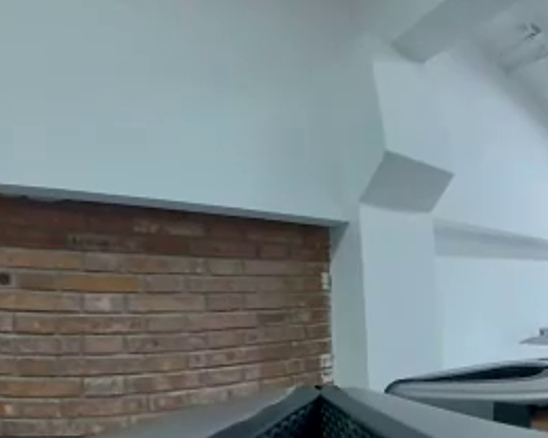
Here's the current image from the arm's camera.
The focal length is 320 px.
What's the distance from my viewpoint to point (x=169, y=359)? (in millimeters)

Roughly 870 mm.

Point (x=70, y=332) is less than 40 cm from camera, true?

nope

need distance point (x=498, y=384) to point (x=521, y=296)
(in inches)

Around 97.1 in, point to point.

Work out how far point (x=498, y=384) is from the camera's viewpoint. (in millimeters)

Maybe 116 mm.

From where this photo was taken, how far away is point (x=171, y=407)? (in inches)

Maybe 32.9 in.

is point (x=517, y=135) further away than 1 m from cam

yep

